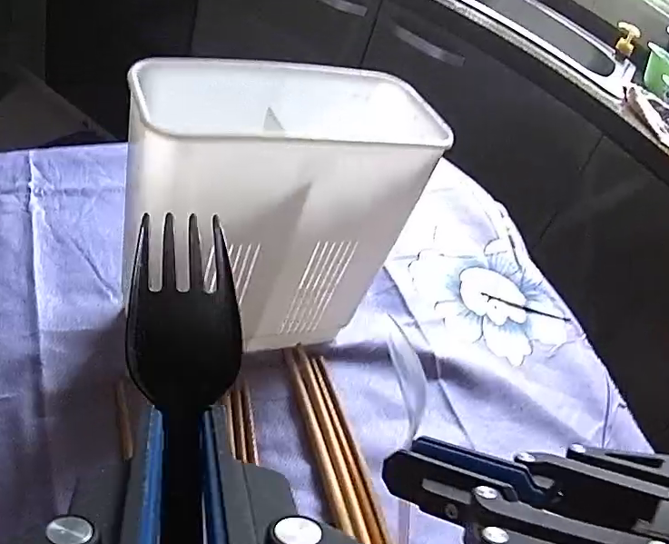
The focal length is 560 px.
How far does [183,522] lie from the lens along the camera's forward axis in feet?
0.333

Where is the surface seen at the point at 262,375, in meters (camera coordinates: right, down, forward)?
(-0.042, 0.061, 0.326)

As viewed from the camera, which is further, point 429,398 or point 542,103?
point 542,103

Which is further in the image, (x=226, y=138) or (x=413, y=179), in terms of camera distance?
(x=413, y=179)

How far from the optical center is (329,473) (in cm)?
29.4

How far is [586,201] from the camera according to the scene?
2.656 ft

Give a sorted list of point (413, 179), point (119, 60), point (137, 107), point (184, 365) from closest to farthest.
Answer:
point (184, 365), point (137, 107), point (413, 179), point (119, 60)

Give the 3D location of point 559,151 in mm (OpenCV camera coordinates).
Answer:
(356, -181, 801)

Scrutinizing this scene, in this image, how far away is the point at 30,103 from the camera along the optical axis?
1612 mm

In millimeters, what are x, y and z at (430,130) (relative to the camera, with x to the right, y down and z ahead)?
(51, -70, 274)

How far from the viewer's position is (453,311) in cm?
42.5

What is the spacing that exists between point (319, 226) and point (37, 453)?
18.3 cm

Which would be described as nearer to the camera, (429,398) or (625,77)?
(429,398)

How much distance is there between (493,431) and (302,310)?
0.160m

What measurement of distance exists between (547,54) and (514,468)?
767 mm

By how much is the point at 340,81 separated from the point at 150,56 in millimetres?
1145

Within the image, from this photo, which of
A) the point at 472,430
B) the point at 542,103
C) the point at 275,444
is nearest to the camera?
the point at 275,444

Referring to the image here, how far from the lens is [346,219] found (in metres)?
0.268

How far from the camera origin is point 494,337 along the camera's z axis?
0.423m

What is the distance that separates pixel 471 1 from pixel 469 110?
19.7 centimetres

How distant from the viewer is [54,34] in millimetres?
1417

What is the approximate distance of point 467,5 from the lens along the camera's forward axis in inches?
32.65

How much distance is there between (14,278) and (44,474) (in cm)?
13.7
